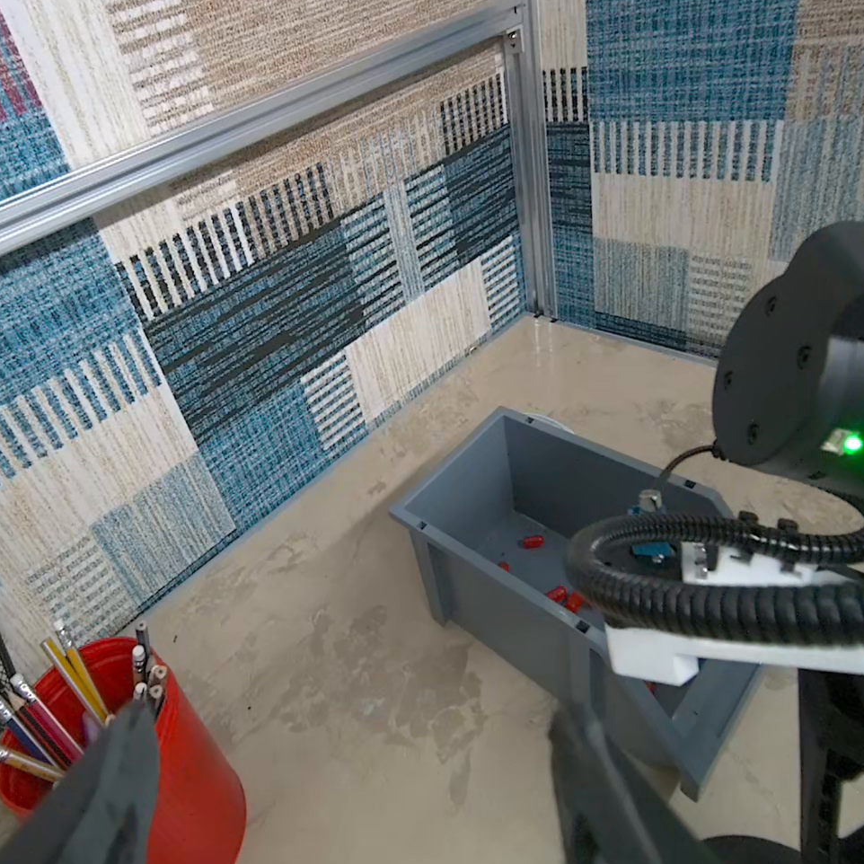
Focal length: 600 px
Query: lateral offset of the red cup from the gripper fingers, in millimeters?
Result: 101 mm to the left
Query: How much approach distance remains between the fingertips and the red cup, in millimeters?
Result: 167 mm
